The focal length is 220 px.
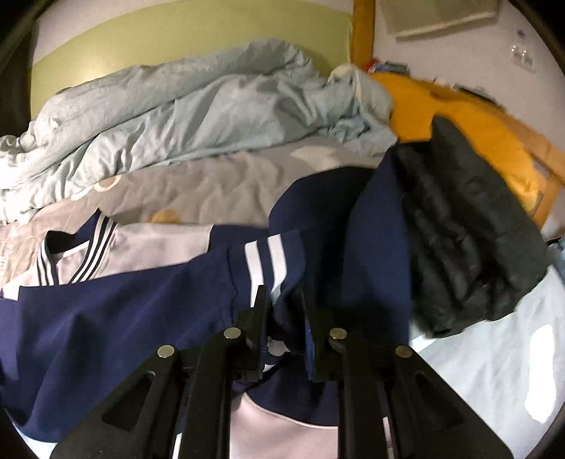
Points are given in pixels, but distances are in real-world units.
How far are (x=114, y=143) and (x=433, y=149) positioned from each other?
20.56 inches

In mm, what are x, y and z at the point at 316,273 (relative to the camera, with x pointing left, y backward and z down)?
(-25, -158, 28)

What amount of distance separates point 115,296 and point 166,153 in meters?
0.329

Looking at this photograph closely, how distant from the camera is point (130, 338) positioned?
128mm

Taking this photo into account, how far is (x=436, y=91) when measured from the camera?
1.498ft

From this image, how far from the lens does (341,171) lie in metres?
0.250

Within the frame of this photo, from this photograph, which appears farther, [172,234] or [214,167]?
[214,167]

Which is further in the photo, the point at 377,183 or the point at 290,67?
the point at 290,67

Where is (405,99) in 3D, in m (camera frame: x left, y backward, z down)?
(-0.354, -0.458, -0.391)

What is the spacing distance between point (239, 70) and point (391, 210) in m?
0.553

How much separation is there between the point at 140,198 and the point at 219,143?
0.206 meters

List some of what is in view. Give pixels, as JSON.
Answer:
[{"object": "dark quilted garment", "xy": [470, 230]}, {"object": "ribbed striped cuff", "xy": [268, 261]}]

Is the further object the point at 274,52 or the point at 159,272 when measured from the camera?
the point at 274,52

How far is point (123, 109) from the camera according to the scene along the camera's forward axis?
1.034ft

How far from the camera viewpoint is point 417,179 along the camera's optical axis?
0.490 feet

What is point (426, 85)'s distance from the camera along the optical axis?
48.2 cm

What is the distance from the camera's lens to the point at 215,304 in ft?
0.484

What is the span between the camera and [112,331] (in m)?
0.132
